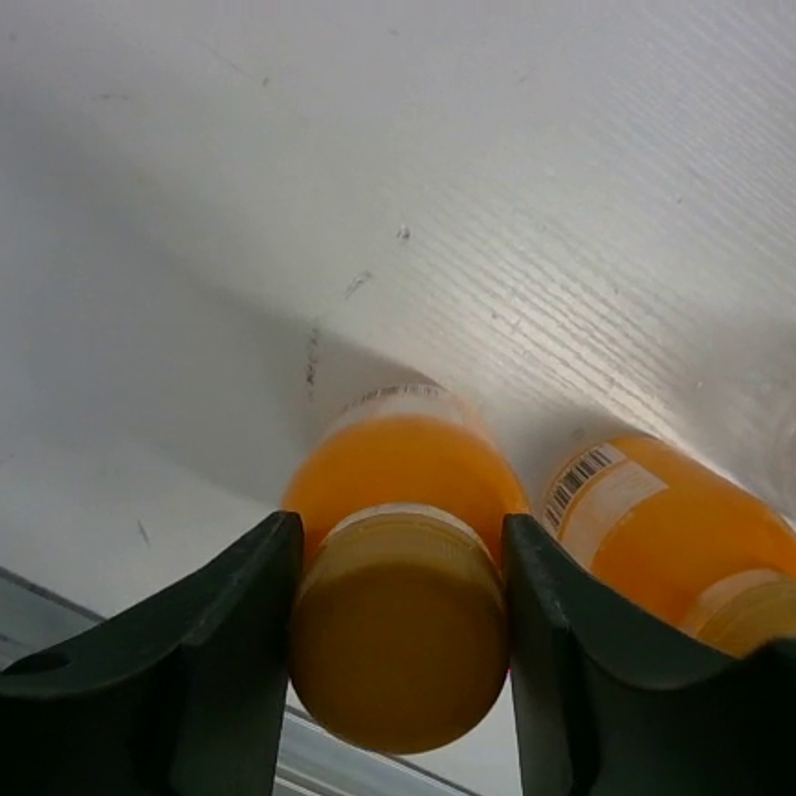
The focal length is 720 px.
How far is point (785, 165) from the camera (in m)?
0.242
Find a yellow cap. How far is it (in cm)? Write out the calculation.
Location: (400, 624)
Opposite edges: (398, 507), (398, 752)
Size in pixels = 752 - 507 = 245 px
Real size ~ 4.1 cm
Depth = focal length * real size / size in pixels = 720 * 4.1 / 245 = 12.0 cm
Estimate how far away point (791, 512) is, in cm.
27.4
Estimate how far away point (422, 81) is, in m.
0.221
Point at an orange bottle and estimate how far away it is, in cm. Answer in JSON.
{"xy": [406, 494], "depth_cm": 14.6}
